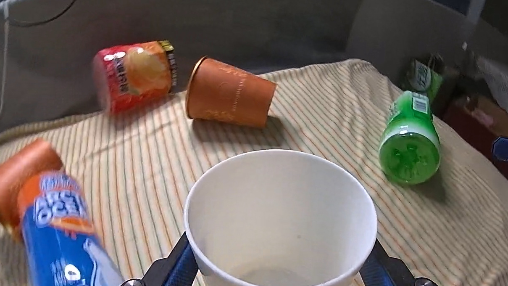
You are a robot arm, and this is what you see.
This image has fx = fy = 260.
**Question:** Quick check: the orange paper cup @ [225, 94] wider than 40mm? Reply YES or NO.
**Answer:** YES

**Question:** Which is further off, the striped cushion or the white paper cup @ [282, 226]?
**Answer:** the striped cushion

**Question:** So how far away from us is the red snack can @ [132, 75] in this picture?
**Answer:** 249mm

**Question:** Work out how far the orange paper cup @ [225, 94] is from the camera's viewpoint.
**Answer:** 246mm

